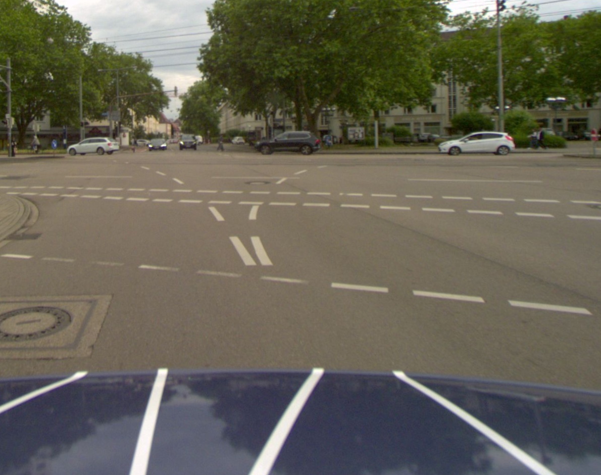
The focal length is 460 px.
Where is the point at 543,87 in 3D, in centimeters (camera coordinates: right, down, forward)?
(2731, -1828, 6275)

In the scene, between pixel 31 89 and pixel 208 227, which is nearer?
pixel 208 227

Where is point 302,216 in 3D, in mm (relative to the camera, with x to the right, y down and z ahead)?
(-72, -411, 9547)

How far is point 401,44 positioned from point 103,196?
32.5 m

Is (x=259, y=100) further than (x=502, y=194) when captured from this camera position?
Yes

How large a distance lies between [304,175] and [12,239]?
11.9 metres

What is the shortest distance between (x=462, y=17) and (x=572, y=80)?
16.0m

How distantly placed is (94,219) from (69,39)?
5683 centimetres

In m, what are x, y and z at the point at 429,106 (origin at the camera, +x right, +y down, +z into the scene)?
(19.08, -20.87, 79.11)

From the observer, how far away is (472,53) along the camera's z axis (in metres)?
65.3

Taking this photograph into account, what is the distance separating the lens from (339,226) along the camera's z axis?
8670mm

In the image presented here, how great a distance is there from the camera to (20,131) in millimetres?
66887

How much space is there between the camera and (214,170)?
64.1ft

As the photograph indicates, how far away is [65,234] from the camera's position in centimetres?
755

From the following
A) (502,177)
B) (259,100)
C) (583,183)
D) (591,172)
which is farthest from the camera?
(259,100)

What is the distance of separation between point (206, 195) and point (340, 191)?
11.6 feet

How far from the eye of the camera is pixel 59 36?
55141 mm

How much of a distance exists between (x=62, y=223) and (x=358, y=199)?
22.5 ft

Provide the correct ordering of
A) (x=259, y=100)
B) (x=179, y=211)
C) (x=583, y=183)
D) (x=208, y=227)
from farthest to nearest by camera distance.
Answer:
(x=259, y=100) > (x=583, y=183) > (x=179, y=211) > (x=208, y=227)

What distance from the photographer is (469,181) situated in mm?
15916

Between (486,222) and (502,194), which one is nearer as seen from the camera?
(486,222)

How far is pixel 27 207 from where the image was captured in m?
10.1

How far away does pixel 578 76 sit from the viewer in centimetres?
7168
